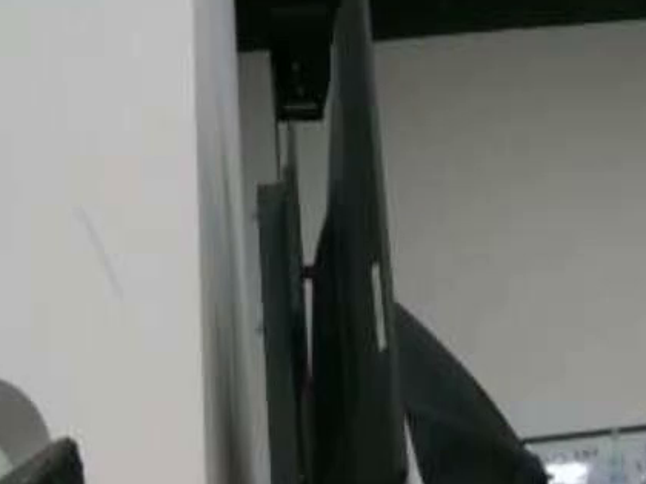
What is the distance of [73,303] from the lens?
89.5 centimetres

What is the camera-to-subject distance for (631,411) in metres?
2.88

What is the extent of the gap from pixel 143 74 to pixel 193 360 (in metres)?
0.31

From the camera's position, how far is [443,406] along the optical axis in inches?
55.86

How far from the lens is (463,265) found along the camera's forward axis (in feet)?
10.25

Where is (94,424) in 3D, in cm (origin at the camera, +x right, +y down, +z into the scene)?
(-26.0, 15.8, 84.2)

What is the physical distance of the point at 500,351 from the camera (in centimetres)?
297.5

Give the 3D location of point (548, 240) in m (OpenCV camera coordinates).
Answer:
(0.954, 0.003, 3.168)

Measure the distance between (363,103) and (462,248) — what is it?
7.582 ft

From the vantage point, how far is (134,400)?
33.68 inches

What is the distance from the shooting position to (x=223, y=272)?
1.15 metres

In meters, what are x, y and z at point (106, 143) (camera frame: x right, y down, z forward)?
(-0.274, -0.091, 0.976)

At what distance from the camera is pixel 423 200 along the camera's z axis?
324.4cm

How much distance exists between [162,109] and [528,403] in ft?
7.32

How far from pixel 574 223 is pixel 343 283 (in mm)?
2487

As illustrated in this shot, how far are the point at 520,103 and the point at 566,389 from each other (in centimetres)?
104.0

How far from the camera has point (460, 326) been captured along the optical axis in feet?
9.89

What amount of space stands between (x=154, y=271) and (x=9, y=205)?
7.67 inches
